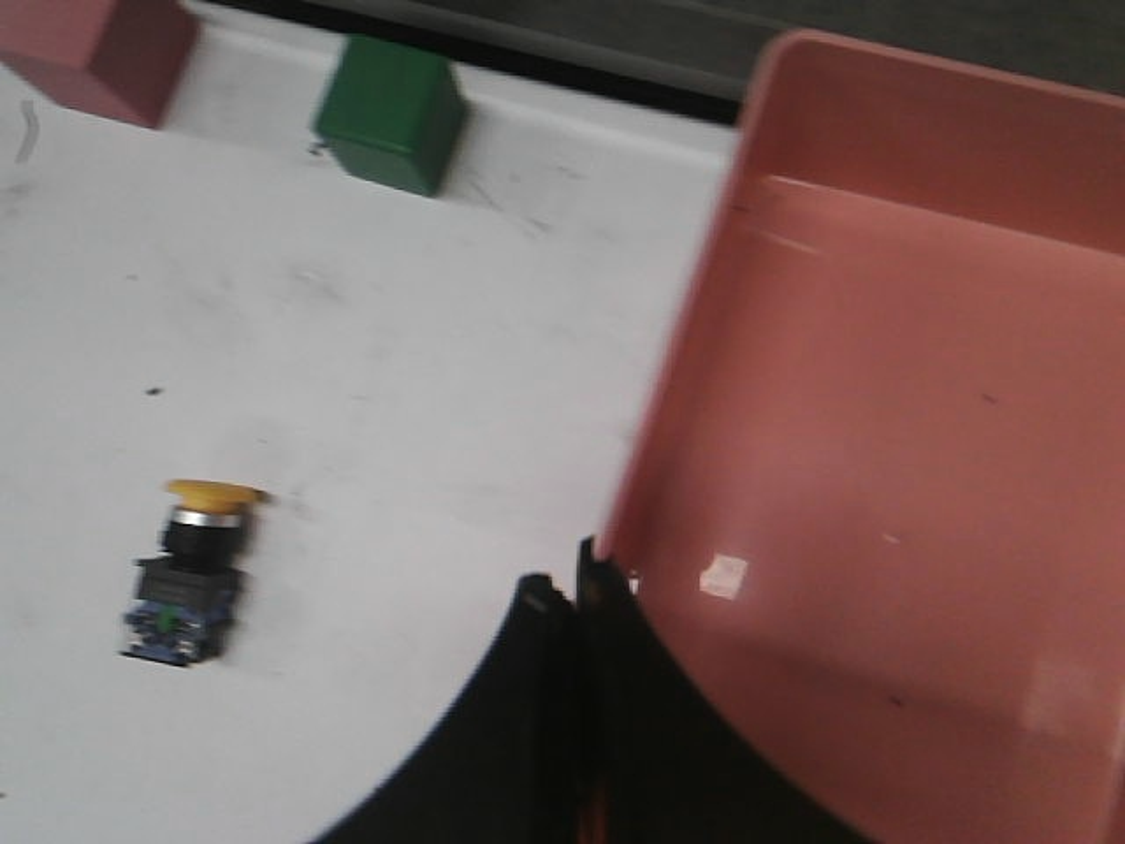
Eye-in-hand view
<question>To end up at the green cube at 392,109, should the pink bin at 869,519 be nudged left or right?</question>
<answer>left</answer>
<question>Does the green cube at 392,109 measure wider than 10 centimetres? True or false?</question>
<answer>False.</answer>
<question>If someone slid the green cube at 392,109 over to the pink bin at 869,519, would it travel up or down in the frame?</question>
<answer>down</answer>
